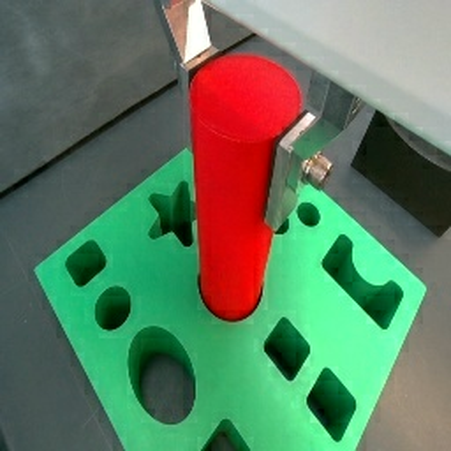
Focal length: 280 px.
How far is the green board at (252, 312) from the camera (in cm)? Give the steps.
Real size: about 23.2 cm
Endpoints: (113, 421), (360, 228)
Size in pixels = sqrt((360 - 113)^2 + (421 - 228)^2) = 313 px
Depth = focal length * real size / size in pixels = 280 * 23.2 / 313 = 20.8 cm
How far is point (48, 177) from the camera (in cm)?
32.3
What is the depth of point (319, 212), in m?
0.26
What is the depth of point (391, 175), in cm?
33.2
